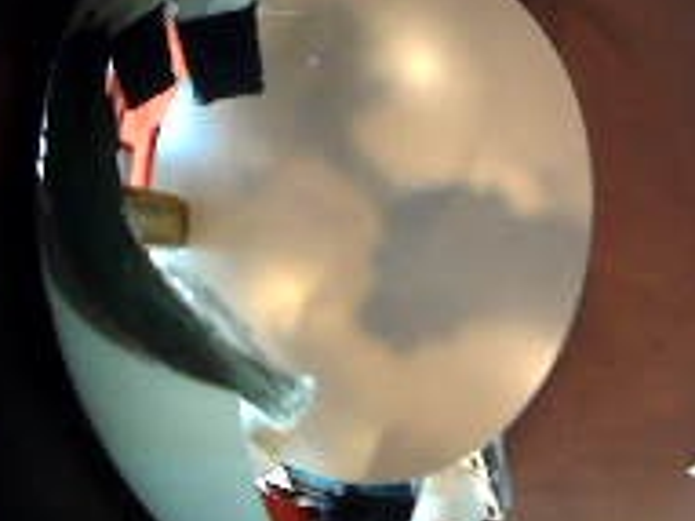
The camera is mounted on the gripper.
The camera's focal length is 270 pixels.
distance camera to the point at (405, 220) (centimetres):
30.8
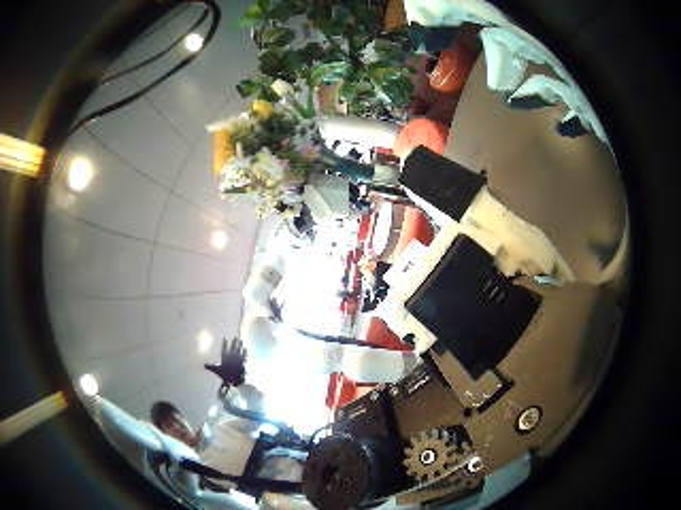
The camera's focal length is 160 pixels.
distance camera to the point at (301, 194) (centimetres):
35.6
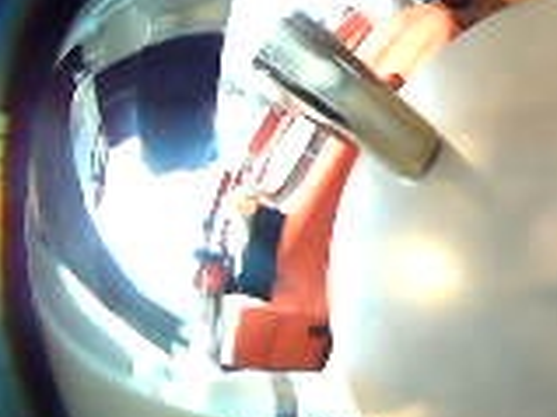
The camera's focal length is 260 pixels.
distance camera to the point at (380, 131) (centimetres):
33.0
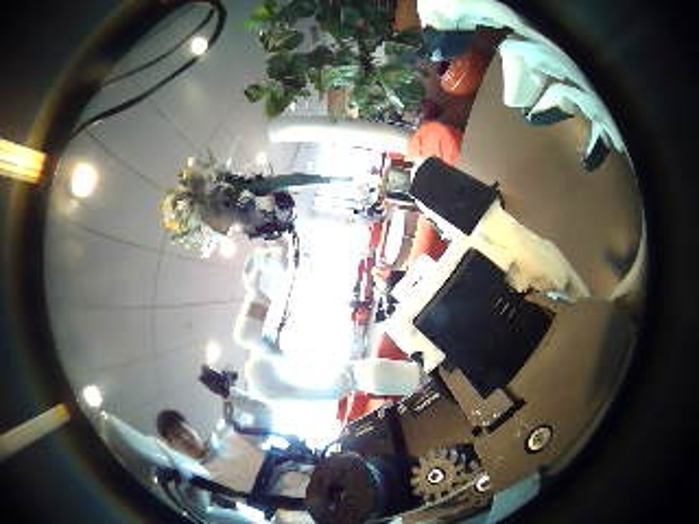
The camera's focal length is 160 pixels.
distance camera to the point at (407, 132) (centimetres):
230.7
